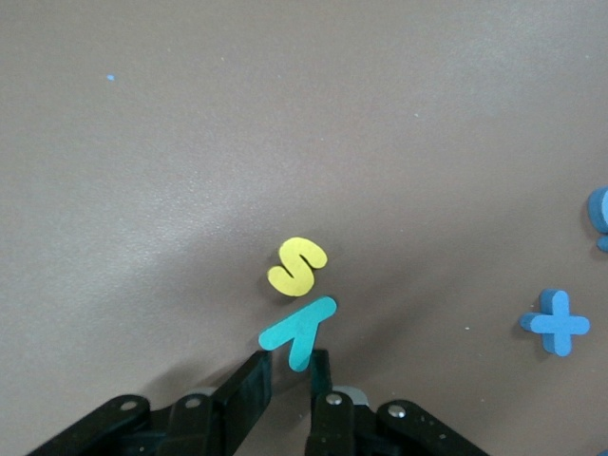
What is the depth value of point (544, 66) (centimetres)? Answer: 18.5
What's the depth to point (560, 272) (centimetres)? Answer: 17.9
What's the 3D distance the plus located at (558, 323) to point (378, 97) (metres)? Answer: 0.134
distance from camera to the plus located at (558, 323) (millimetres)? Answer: 170
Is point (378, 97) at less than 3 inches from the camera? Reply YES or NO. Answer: NO
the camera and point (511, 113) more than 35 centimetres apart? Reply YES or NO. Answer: NO
